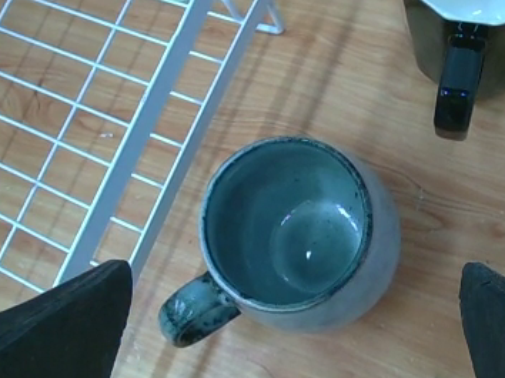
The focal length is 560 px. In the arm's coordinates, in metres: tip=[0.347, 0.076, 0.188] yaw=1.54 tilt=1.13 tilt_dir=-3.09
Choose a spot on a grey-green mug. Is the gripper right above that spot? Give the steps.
Grey-green mug: at (300, 230)
Going straight down, the gripper lands at: (345, 307)
Error right in the image ≈ -0.035 m
Error up in the image ≈ 0.050 m
Image right, in the arm's axes = (cos(yaw), sin(yaw)) = (cos(1.54), sin(1.54)) = (0.031, 1.000)
Image up, in the arm's axes = (-sin(yaw), cos(yaw)) = (-1.000, 0.031)
Move = error right × image right + error up × image up = -0.035 × (0.031, 1.000) + 0.050 × (-1.000, 0.031) = (-0.051, -0.033) m
Goal = tip + move = (0.347, 0.076) + (-0.051, -0.033) = (0.296, 0.043) m
Length of the move = √((-0.051)² + (-0.033)²) = 0.061 m
Lined up (within 0.02 m)? 0.061 ≥ 0.02, so no
